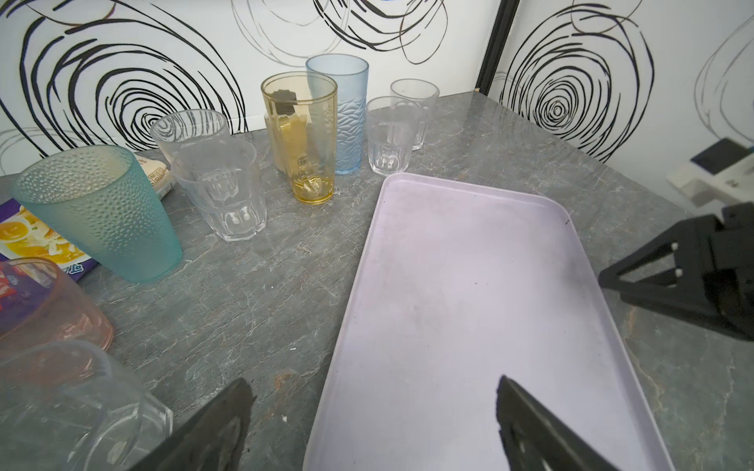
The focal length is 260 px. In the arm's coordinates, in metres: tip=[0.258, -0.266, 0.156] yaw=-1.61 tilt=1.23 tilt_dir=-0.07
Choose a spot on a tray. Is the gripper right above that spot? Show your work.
Tray: pixel (477, 301)
Spot straight below the gripper: (357, 455)
Error right in the picture ≈ 0.128 m
Error up in the picture ≈ 0.124 m
Picture right, in the arm's axes = (cos(yaw), sin(yaw)) = (cos(-1.61), sin(-1.61)) = (-0.039, -0.999)
Picture up, in the arm's axes = (-sin(yaw), cos(yaw)) = (0.999, -0.039)
Move = error right × picture right + error up × picture up = 0.128 × (-0.039, -0.999) + 0.124 × (0.999, -0.039) = (0.119, -0.133) m
Goal = tip + move = (0.258, -0.266) + (0.119, -0.133) = (0.377, -0.399) m
Length of the move = √(0.119² + (-0.133)²) = 0.178 m
Lined up (within 0.02 m)? 0.178 ≥ 0.02, so no
